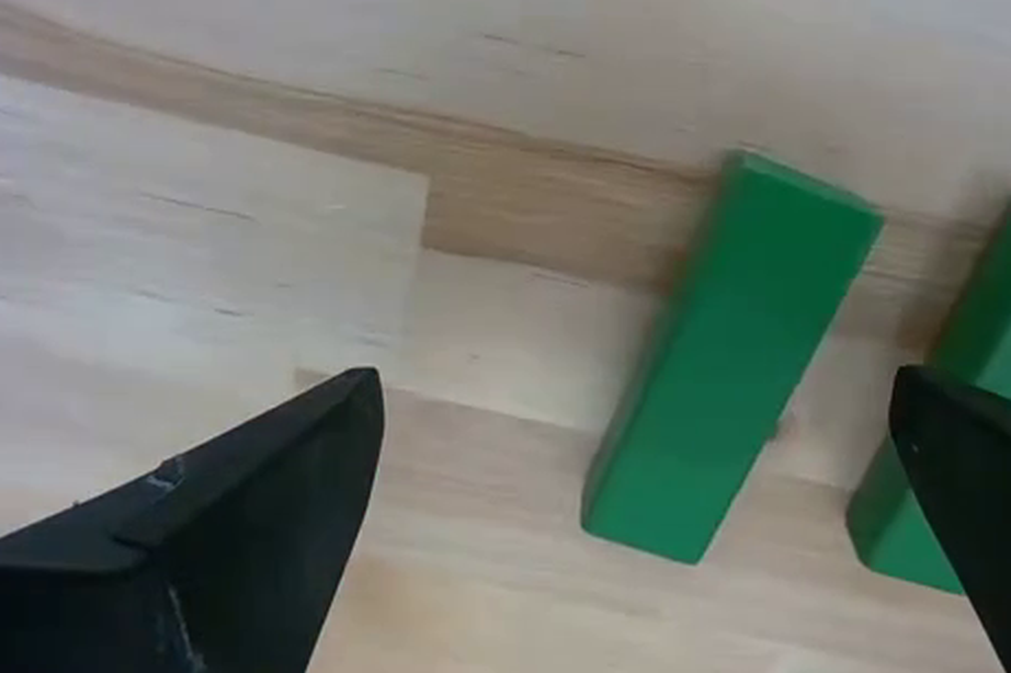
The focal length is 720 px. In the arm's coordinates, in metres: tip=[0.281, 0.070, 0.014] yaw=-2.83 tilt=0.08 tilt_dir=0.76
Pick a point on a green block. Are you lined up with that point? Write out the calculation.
Green block: at (726, 356)
Going straight down, the gripper lands at: (653, 354)
Error right in the image ≈ 0.012 m
Error up in the image ≈ 0.000 m
Image right, in the arm's axes = (cos(yaw), sin(yaw)) = (cos(-2.83), sin(-2.83)) = (-0.952, -0.307)
Image up, in the arm's axes = (-sin(yaw), cos(yaw)) = (0.307, -0.952)
Move = error right × image right + error up × image up = 0.012 × (-0.952, -0.307) + 0.000 × (0.307, -0.952) = (-0.011, -0.004) m
New position = tip + move = (0.281, 0.070) + (-0.011, -0.004) = (0.270, 0.066) m
Length of the move = √((-0.011)² + (-0.004)²) = 0.012 m
Lined up (within 0.02 m)? 0.012 < 0.02, so yes
